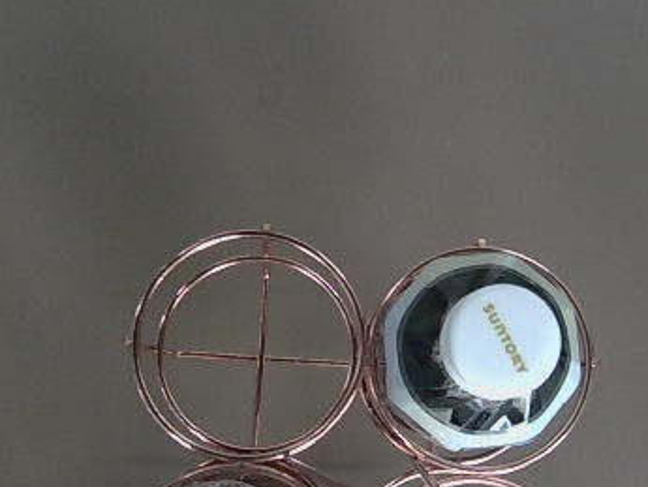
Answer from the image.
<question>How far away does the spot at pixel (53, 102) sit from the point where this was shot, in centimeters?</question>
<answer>approximately 51.7 cm</answer>
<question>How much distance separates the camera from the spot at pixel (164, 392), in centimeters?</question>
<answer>approximately 48.7 cm</answer>
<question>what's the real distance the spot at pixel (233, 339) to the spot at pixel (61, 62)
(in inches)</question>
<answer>approximately 7.4 in</answer>
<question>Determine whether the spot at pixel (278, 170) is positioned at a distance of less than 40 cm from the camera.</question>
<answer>no</answer>
